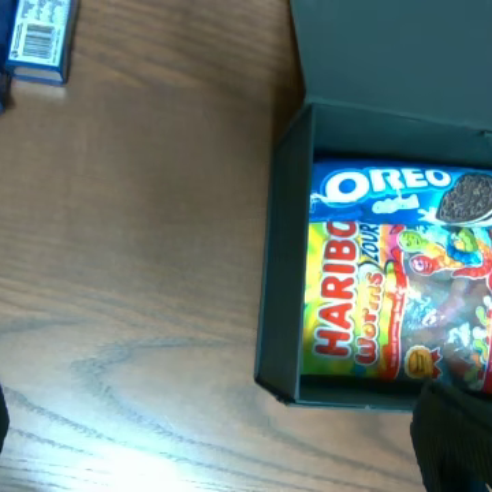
If I stand where the camera is, which way do I move my hand to go from the Oreo packet at (x=376, y=192) to the barcode at (x=40, y=33), left or right?
Options: right | left
left
Would a rightward swipe starting at the Oreo packet at (x=376, y=192), as seen by the camera, head toward the barcode at (x=40, y=33)?
Options: no | yes
no
Zoomed in at the bottom of this image and scrolling up, which of the Oreo packet at (x=376, y=192) or the barcode at (x=40, y=33) comes into view first?
Options: the barcode | the Oreo packet
the Oreo packet
